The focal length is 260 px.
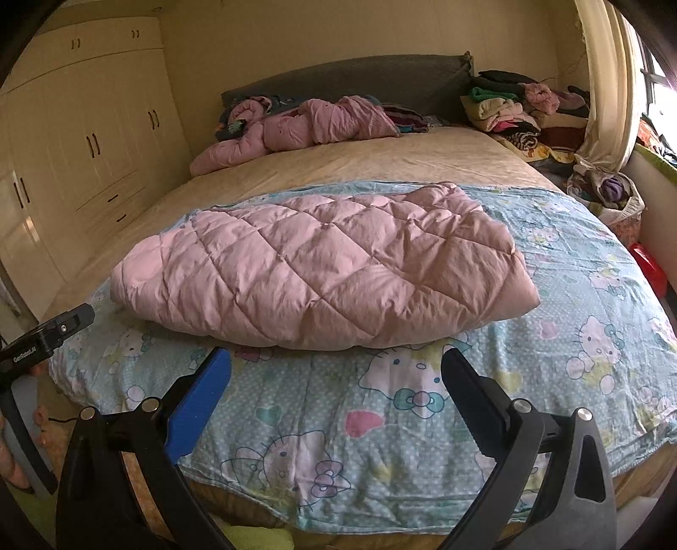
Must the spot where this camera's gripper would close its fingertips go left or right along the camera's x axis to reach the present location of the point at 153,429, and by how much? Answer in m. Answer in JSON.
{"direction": "left", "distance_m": 0.056}

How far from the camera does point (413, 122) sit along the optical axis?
50.99 inches

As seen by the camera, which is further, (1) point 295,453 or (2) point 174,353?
(2) point 174,353

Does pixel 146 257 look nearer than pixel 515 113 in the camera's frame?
Yes

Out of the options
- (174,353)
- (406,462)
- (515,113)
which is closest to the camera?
(406,462)

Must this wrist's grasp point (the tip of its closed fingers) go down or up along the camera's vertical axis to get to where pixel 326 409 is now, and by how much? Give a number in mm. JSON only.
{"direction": "down", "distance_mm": 91}

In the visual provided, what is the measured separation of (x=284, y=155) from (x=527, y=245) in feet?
4.26

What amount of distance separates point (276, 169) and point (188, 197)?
47.1 centimetres

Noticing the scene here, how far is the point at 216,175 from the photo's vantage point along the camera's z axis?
1324mm

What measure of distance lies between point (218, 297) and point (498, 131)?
172.6 centimetres

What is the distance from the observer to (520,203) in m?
0.49

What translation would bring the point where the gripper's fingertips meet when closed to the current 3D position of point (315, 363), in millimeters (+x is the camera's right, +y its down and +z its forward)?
(-24, 56, 145)

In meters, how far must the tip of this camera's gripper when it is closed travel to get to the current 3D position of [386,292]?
0.11

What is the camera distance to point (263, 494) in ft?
0.56

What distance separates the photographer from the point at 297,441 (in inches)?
8.30

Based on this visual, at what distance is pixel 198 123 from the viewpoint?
213.6 centimetres

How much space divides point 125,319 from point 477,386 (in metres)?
0.56

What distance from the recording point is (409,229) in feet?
0.95

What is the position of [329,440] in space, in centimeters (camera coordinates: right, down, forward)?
(-0.6, 14.9, 20.7)

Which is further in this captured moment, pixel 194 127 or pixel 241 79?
pixel 194 127

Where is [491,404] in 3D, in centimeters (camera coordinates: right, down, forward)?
(5.0, 4.0, 6.5)

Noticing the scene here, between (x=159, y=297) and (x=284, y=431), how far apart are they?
224mm

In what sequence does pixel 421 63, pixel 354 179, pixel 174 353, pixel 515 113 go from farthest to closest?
pixel 421 63 → pixel 515 113 → pixel 354 179 → pixel 174 353

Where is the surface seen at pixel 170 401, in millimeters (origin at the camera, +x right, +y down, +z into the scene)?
(-57, 42, 68)

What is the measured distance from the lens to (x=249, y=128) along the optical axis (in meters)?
1.42

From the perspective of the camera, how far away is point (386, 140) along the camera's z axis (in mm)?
1221

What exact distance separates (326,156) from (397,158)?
14.03 inches
